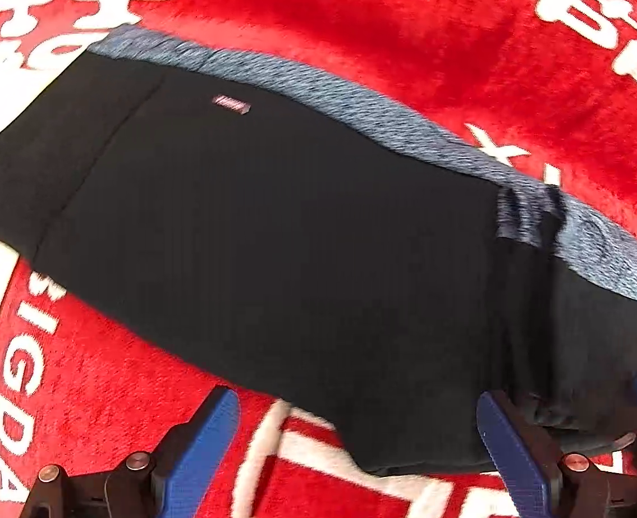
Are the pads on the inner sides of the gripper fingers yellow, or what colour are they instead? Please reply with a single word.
Blue
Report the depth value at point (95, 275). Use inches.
5.9 inches
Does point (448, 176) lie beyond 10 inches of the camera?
no
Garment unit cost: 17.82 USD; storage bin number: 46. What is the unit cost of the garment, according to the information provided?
The unit cost of the garment is 17.82 USD.
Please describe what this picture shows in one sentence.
A dark garment with a grey-blue band along one edge lies partly folded on a red fabric with whitish lettering, with two gripper fingers visible at the bottom of the view.
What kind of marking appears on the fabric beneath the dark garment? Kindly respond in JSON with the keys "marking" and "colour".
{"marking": "lettering", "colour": "off-white"}
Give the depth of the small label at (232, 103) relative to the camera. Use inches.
7.6 inches
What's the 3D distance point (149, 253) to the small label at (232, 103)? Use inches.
4.0 inches
